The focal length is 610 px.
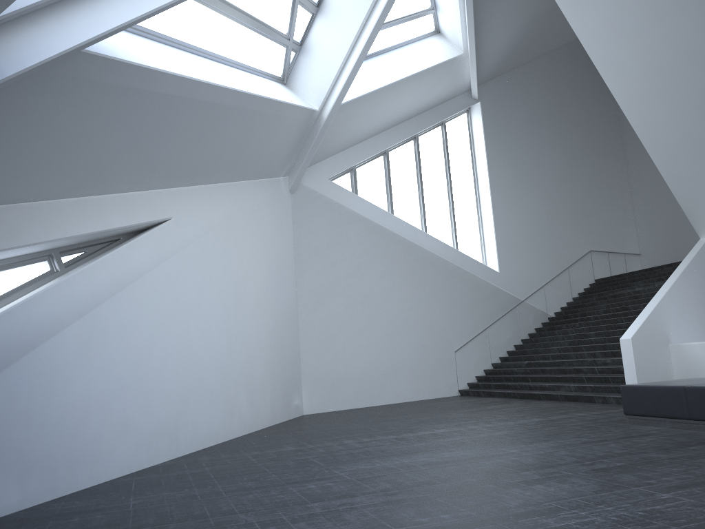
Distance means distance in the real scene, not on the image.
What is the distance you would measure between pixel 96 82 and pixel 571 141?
2040cm

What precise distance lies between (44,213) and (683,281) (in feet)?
43.6

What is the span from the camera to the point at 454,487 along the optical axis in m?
5.57

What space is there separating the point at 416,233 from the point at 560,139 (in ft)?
28.3

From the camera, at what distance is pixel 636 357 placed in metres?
11.7

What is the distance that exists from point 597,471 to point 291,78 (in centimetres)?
1099

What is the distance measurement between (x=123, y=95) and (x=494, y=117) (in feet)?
52.7

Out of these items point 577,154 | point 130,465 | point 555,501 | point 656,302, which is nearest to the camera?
point 555,501

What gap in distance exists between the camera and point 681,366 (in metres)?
12.6

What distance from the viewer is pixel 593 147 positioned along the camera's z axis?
2423cm

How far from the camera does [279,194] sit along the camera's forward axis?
14830 millimetres

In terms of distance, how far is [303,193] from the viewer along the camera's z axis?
1595 cm

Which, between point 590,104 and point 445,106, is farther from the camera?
point 590,104

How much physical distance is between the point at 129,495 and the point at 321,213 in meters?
10.6

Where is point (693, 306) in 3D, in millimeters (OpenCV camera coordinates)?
(8011, 978, 14338)

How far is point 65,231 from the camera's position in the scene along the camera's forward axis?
7.35 meters

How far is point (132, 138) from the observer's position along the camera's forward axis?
7959 mm

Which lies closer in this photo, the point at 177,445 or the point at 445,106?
the point at 177,445

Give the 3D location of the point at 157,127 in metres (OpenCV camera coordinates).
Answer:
(-2.65, -1.87, 8.30)

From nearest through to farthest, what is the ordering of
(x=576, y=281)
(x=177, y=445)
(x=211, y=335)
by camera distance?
1. (x=177, y=445)
2. (x=211, y=335)
3. (x=576, y=281)

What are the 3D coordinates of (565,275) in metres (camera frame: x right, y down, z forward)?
(7.60, 0.38, 21.77)

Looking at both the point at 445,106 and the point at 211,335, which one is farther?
the point at 445,106

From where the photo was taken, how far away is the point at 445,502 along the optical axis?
502 cm
